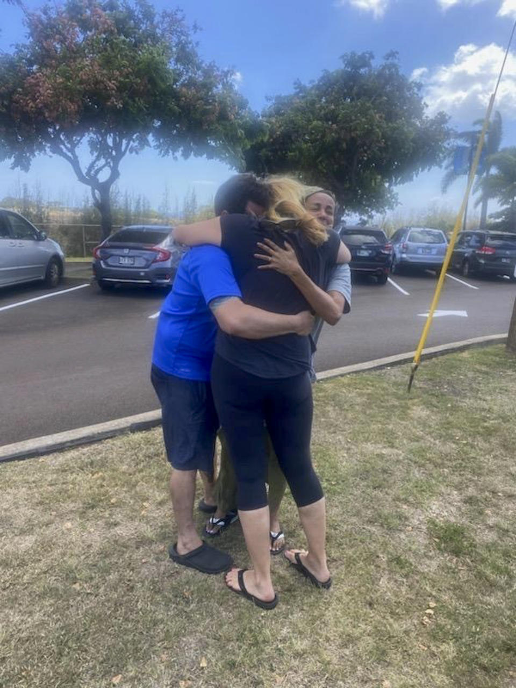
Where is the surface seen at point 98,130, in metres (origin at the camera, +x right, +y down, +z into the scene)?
(-4.08, -5.44, 13.84)

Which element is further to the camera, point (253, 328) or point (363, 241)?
point (363, 241)

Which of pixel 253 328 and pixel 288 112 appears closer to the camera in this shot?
pixel 253 328

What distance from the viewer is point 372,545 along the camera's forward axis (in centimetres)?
283

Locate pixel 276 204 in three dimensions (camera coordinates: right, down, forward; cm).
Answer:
(7, -53, 204)

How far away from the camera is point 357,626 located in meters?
2.28

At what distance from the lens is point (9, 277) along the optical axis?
10.3 m

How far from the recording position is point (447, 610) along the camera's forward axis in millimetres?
2389

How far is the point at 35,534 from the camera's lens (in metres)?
2.81

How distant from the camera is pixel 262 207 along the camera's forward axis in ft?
7.11

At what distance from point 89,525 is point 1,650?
837 millimetres

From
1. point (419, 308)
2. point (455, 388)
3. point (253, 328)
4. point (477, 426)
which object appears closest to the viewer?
point (253, 328)

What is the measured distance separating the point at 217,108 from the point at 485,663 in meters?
14.0

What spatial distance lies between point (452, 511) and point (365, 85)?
74.2ft

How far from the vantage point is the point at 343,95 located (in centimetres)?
2270

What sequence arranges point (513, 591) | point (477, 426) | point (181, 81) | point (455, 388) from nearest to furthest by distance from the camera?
1. point (513, 591)
2. point (477, 426)
3. point (455, 388)
4. point (181, 81)

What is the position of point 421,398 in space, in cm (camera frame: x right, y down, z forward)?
(149, 49, 495)

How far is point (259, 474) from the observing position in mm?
2281

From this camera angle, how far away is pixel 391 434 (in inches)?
163

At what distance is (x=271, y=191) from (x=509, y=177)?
33.6 meters

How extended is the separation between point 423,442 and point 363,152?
20.1m

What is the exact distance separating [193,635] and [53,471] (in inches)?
64.6
